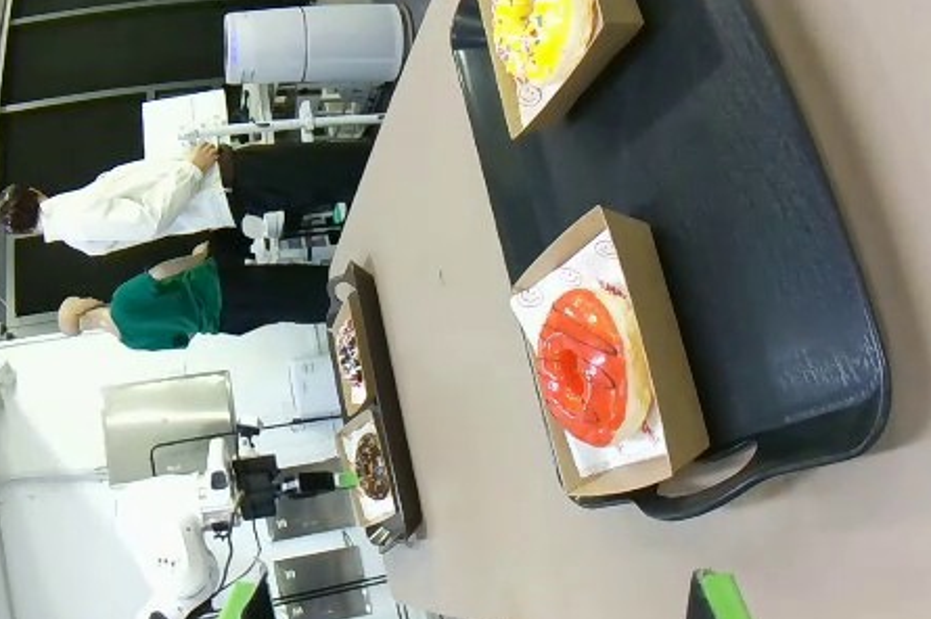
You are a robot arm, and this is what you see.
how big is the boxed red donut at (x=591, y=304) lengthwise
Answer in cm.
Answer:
Approximately 14.8 centimeters
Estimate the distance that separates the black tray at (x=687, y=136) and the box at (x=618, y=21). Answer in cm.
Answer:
Approximately 6.9 centimeters
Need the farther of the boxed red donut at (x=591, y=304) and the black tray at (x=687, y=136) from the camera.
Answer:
The boxed red donut
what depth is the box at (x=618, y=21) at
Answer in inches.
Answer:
Approximately 13.7 inches
